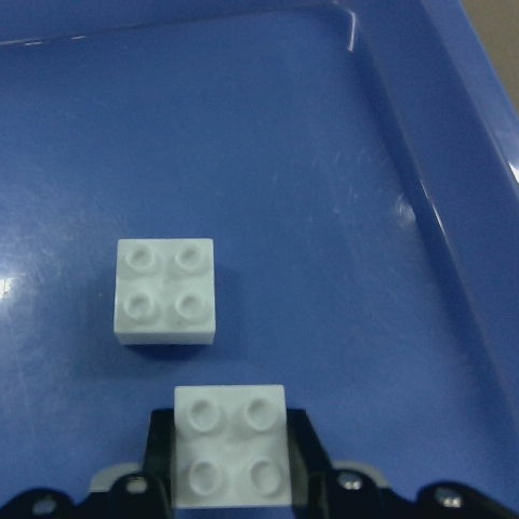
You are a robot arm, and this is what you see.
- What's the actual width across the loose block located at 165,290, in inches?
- 1.3in
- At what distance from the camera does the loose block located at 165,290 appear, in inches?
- 6.4in
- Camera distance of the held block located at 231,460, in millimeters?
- 139mm
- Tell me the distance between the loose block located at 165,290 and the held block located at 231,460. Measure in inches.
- 2.1in
